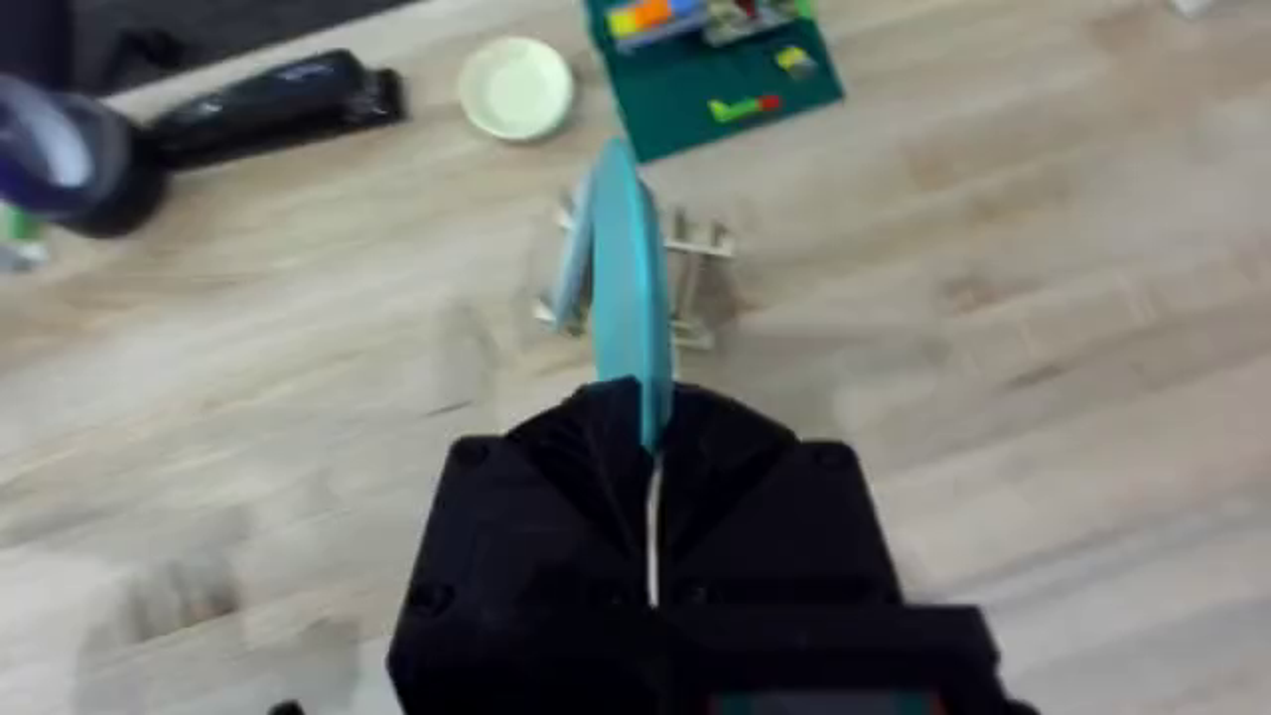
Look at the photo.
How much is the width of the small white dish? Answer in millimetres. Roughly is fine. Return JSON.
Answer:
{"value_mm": 85}
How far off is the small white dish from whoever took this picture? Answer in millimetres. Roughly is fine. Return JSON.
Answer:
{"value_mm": 537}
